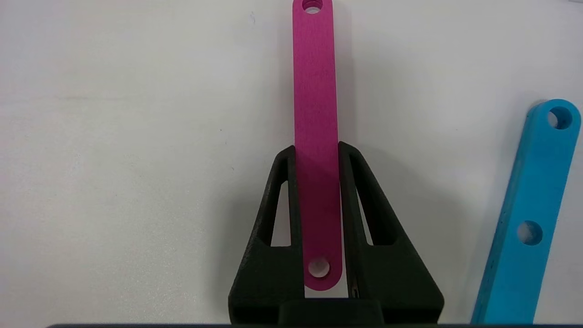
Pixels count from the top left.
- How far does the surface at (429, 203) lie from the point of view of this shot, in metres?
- Approx. 0.130 metres
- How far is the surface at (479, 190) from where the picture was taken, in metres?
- Approx. 0.130 metres
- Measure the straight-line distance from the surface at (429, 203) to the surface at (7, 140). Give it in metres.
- Approx. 0.198 metres
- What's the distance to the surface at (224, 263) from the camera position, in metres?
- Approx. 0.129 metres
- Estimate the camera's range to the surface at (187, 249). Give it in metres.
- Approx. 0.130 metres
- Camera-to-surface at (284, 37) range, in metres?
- Approx. 0.143 metres
